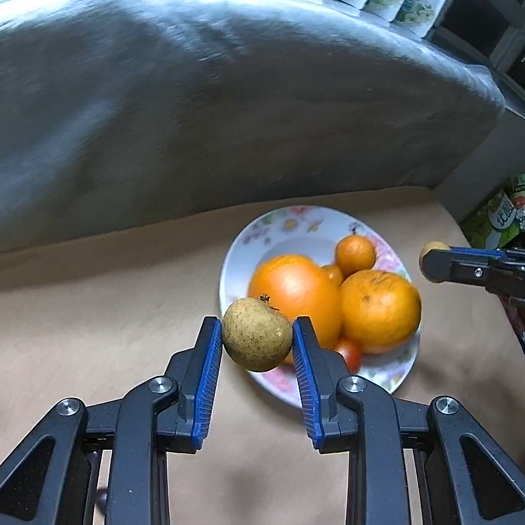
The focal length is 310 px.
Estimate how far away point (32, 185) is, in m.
0.13
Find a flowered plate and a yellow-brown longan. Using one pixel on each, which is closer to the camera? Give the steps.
Flowered plate: at (304, 221), depth ≈ 25.1 cm
Yellow-brown longan: at (256, 333), depth ≈ 10.6 cm
Depths: 10.6 < 25.1
Closer to the camera: yellow-brown longan
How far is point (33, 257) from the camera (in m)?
0.19
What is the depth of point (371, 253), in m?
0.23
